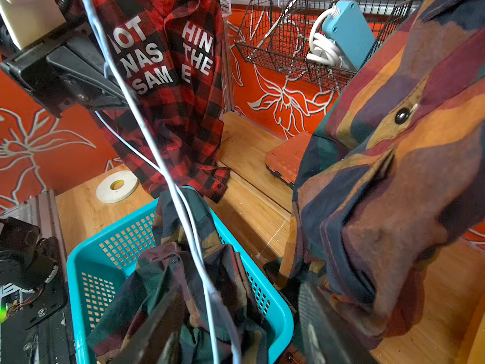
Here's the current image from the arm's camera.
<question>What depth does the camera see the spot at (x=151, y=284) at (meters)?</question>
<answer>I'd estimate 0.358 meters.</answer>
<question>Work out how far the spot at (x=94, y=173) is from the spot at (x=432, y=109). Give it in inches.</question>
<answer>I'd say 35.2 inches.</answer>
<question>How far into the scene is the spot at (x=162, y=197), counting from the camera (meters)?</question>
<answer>Roughly 0.402 meters from the viewpoint.</answer>
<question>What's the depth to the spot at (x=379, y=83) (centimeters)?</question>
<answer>23.5 centimeters or so.</answer>
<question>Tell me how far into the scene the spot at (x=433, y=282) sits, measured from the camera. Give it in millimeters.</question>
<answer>I'd say 409 millimeters.</answer>
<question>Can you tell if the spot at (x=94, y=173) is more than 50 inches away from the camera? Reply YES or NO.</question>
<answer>NO</answer>
